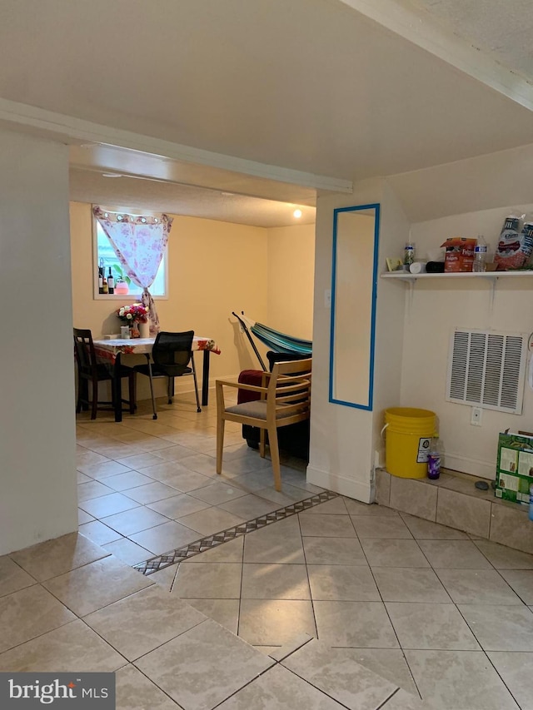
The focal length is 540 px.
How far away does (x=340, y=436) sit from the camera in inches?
131

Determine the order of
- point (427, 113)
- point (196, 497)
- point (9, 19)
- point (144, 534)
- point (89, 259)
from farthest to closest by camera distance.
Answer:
point (89, 259) → point (196, 497) → point (144, 534) → point (427, 113) → point (9, 19)

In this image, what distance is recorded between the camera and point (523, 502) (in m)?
2.66

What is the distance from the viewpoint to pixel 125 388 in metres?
5.58

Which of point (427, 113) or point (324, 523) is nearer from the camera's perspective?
point (427, 113)

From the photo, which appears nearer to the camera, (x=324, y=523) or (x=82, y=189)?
(x=324, y=523)

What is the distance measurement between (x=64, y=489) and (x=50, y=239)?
1121 mm

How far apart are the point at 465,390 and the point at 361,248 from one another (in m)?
1.02

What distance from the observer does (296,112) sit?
199cm

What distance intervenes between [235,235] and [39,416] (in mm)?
4499

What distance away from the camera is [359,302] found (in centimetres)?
320

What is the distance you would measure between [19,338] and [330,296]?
183 cm

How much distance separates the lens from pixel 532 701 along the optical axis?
1656 mm

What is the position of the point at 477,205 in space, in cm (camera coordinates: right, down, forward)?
(113, -80, 288)

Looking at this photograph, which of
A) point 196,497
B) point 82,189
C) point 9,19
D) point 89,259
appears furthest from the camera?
point 89,259

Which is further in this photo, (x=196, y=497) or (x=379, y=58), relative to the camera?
(x=196, y=497)

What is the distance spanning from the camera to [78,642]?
1.73 meters

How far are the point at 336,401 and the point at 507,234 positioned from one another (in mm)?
1345

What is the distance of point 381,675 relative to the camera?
177 cm

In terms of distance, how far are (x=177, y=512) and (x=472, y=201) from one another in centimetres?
232

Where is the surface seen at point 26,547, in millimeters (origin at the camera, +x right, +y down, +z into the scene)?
(-1045, 837, 2342)

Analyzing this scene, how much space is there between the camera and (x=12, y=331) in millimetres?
2230

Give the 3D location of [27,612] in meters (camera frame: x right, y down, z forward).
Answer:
(-0.84, 0.90, 1.89)
